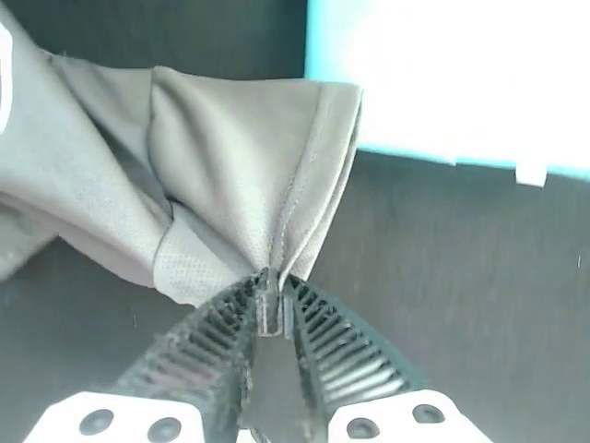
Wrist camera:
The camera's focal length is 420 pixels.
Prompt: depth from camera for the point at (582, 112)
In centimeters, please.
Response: About 19.8cm

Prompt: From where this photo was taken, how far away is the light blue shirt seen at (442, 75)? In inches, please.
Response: About 7.7in

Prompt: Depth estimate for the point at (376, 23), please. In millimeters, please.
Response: About 190mm

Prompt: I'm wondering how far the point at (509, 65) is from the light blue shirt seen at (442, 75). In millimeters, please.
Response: About 31mm

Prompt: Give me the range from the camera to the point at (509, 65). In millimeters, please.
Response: About 195mm

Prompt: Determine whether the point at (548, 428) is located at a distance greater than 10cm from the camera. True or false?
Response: True

